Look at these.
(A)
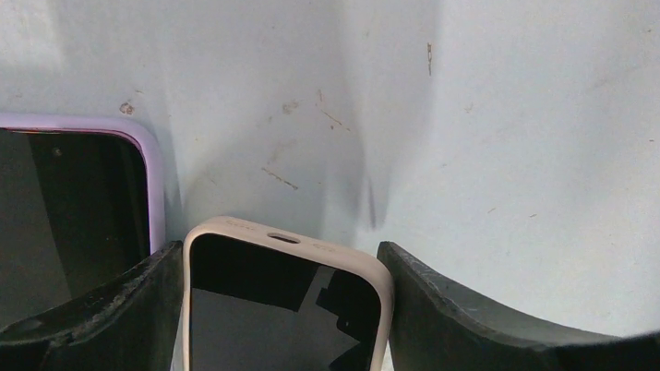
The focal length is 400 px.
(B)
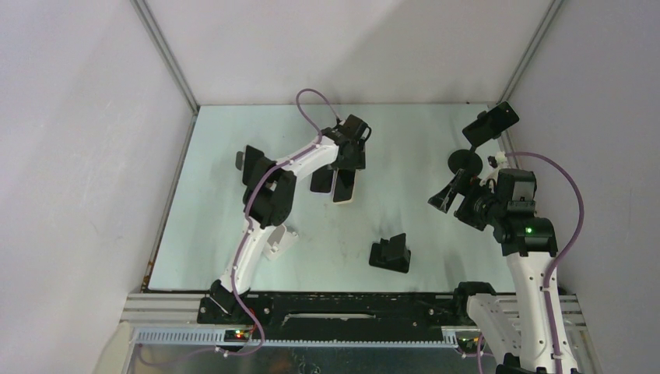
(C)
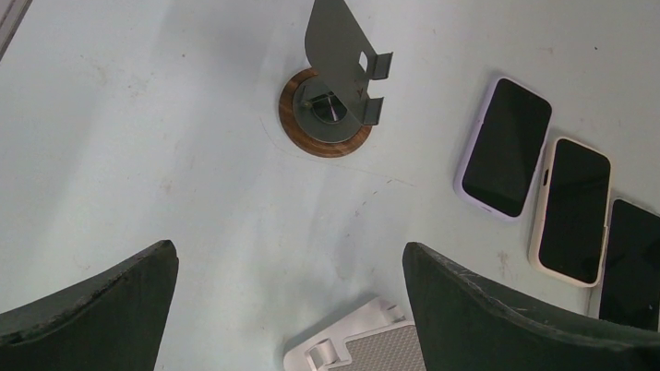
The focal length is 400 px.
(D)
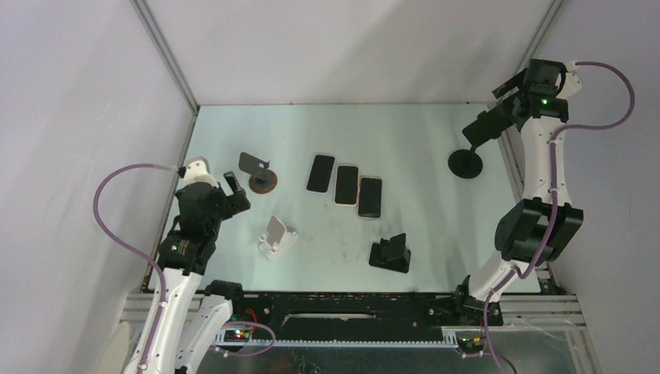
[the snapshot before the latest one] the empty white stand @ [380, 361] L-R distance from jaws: 61 millimeters right
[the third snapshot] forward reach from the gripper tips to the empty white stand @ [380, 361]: 6 millimeters
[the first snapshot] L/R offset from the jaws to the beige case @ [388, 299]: 33 millimeters right
